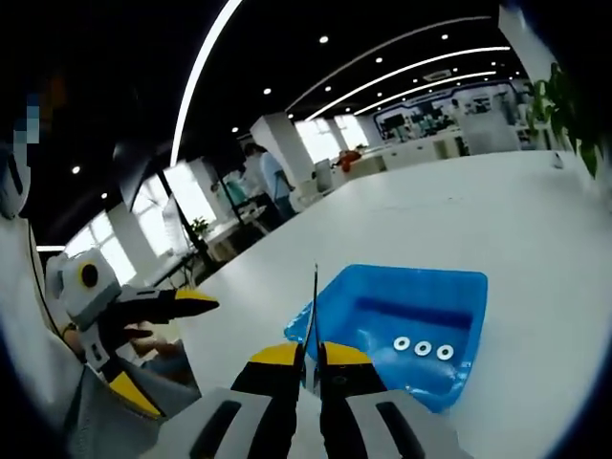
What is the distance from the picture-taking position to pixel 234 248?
2.658 m

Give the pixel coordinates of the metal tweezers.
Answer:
(314, 311)

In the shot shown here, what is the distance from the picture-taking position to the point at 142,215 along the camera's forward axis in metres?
3.001

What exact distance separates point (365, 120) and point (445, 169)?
5.452 metres

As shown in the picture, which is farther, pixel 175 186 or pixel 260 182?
pixel 175 186

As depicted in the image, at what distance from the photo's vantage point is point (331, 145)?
196.34 inches

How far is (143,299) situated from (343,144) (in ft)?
18.656

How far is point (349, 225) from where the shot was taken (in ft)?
1.719

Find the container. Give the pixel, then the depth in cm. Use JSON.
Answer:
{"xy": [412, 275], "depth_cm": 18.1}

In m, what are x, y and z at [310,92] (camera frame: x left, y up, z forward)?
(-0.032, 3.162, 3.334)

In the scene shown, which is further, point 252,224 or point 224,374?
point 252,224

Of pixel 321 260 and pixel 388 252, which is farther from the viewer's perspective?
pixel 321 260

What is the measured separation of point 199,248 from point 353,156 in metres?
2.763

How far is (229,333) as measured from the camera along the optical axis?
1.011 ft

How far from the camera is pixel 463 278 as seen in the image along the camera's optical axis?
0.139 meters

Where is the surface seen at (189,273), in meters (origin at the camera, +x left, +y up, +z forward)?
(1.280, -0.321, 1.891)

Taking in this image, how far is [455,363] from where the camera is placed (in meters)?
0.114

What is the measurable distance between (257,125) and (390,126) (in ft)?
10.692

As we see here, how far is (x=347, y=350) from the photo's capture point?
90 mm
